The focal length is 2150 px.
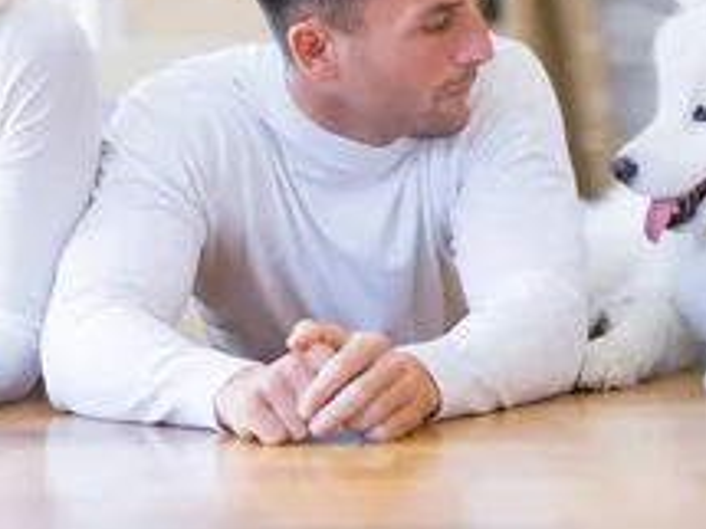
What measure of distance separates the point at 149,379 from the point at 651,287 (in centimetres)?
74

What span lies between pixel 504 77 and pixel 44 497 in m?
0.76

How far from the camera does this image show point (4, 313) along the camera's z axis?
7.27 ft

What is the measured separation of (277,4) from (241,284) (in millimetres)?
312

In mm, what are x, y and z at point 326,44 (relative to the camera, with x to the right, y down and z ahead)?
(-26, -221, 2157)

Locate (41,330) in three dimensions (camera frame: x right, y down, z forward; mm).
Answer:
(-321, 67, 2233)

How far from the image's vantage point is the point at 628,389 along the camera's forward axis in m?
2.28

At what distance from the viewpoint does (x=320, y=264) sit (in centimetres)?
227

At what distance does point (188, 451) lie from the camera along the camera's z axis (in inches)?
76.7

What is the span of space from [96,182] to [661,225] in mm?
613

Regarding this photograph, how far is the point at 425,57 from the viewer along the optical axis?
2132 mm

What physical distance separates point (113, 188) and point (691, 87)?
2.04ft

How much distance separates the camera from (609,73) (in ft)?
18.8

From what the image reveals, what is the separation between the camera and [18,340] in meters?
2.21

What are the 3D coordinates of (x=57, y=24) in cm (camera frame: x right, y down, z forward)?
(-31, -25, 228)

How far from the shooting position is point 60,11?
2.32 meters

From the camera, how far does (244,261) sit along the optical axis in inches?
89.7

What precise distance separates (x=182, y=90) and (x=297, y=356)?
1.50 feet
